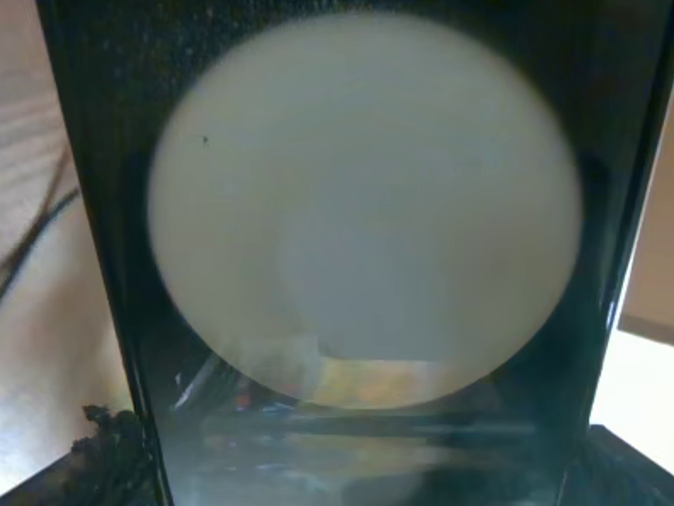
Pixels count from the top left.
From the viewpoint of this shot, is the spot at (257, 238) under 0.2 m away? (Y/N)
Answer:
Y
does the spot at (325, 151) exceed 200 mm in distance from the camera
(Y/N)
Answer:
N
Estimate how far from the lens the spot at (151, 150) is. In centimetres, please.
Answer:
approx. 7.0 cm
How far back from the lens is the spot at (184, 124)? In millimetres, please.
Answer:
approx. 68 mm
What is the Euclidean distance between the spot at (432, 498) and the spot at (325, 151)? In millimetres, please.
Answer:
approx. 62 mm
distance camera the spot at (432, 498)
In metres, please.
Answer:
approx. 0.093 m
